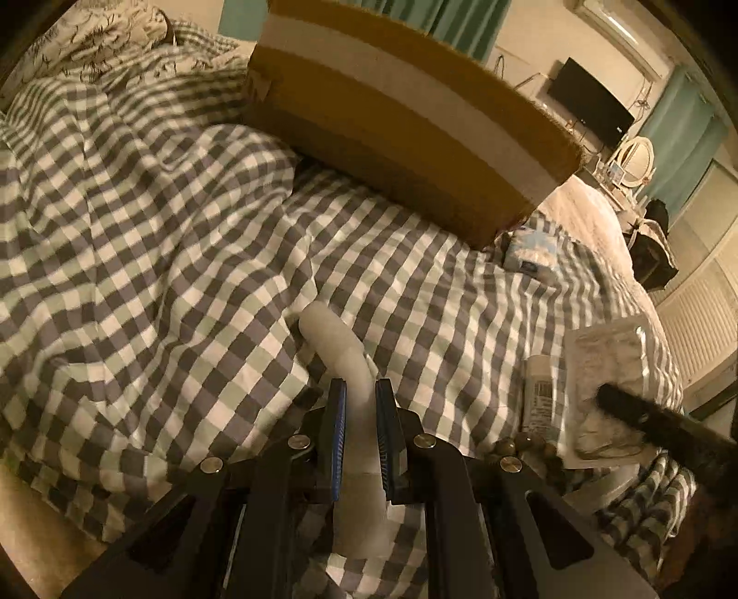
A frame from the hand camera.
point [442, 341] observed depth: 158 mm
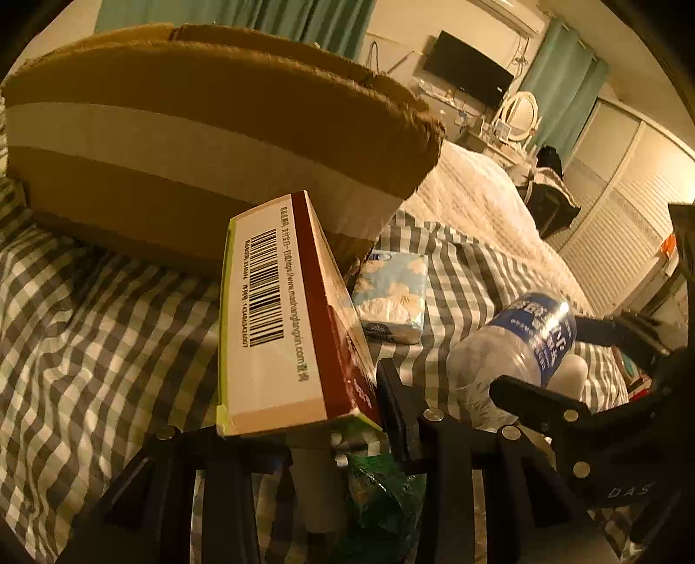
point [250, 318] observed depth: 70 mm
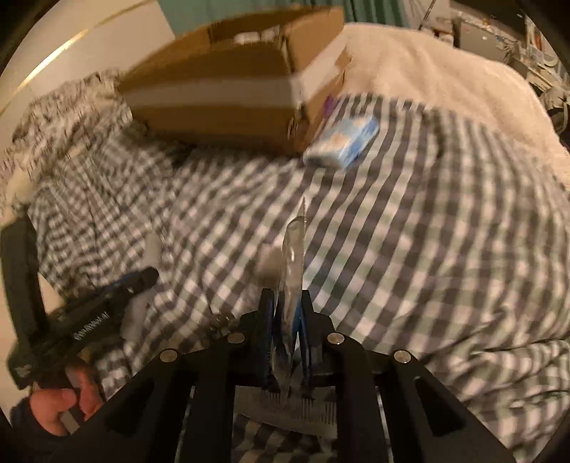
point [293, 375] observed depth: 111 mm
